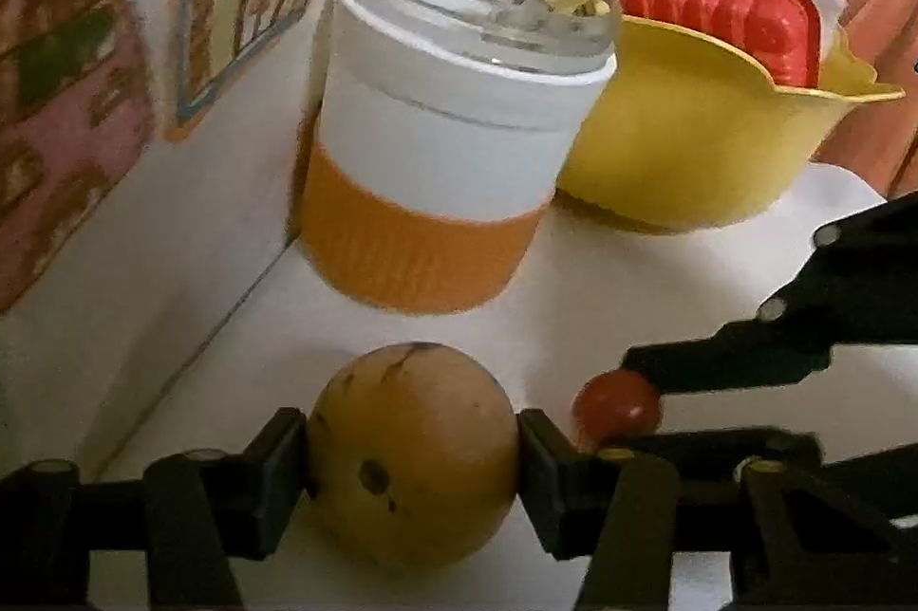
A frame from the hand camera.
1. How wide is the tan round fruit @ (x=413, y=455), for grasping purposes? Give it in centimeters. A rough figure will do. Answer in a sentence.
A gripper closing on the tan round fruit @ (x=413, y=455) needs an opening of about 4 centimetres.
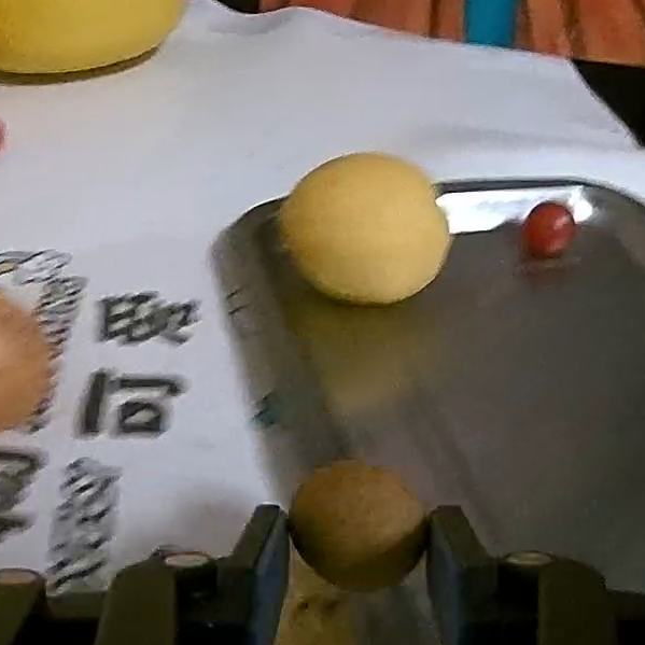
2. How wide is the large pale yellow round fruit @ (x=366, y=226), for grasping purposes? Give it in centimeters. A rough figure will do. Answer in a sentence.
A gripper closing on the large pale yellow round fruit @ (x=366, y=226) needs an opening of about 6 centimetres.
